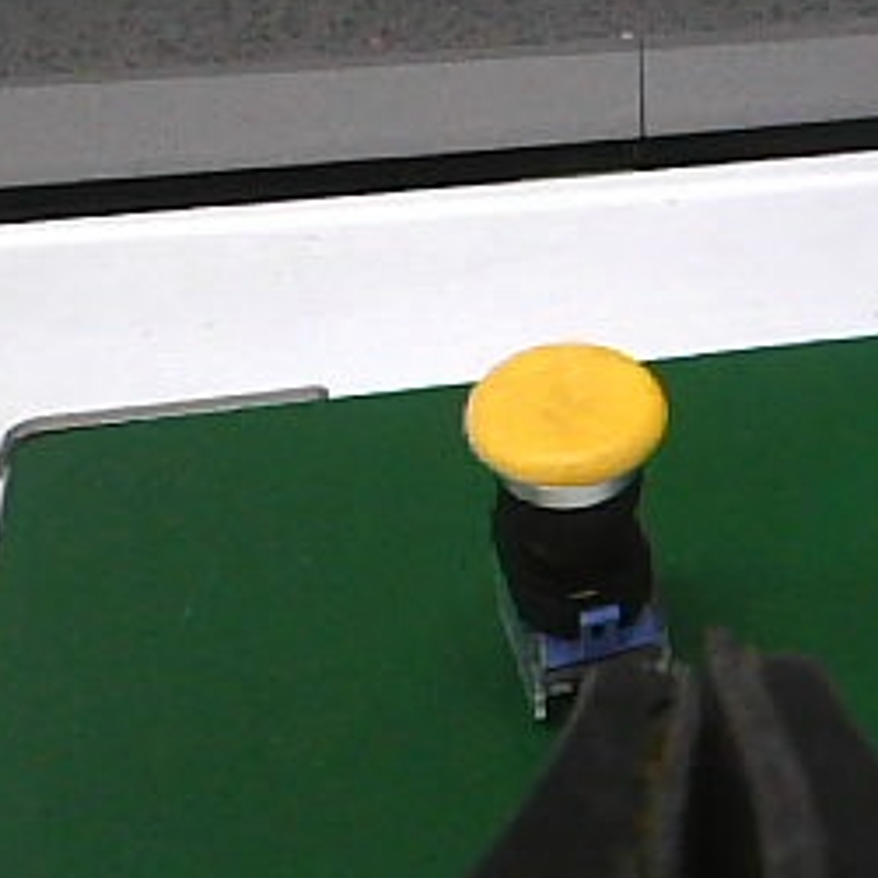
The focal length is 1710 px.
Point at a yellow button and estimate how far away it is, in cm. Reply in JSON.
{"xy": [568, 414], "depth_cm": 31.4}
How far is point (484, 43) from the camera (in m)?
0.583
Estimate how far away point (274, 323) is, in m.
0.562
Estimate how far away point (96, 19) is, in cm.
55.7
